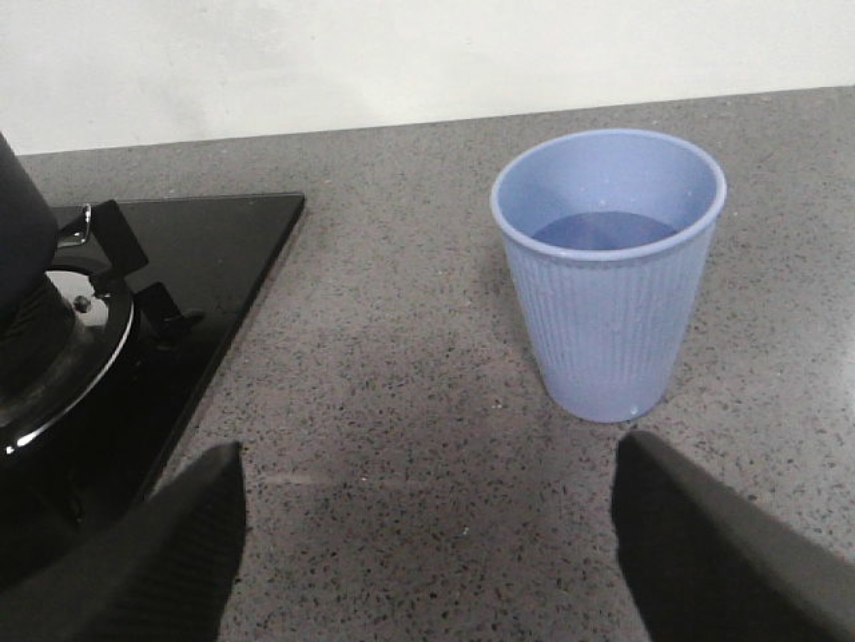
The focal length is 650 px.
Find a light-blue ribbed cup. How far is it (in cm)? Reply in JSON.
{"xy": [607, 313], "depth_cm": 23.2}
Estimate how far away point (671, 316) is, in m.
0.24
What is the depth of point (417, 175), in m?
0.48
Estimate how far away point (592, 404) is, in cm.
28.1
